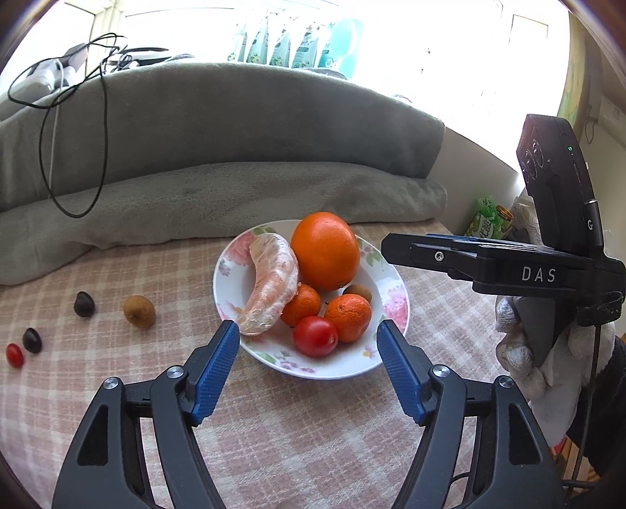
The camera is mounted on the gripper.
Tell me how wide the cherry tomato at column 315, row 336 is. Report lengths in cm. about 3.2 cm
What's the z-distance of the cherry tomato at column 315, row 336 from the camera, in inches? about 6.4 in
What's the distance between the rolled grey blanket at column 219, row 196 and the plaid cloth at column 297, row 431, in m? about 0.237 m
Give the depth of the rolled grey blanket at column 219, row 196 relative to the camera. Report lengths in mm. about 246 mm
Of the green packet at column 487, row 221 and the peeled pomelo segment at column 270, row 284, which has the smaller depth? the peeled pomelo segment
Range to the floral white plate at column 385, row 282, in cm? about 23.8 cm
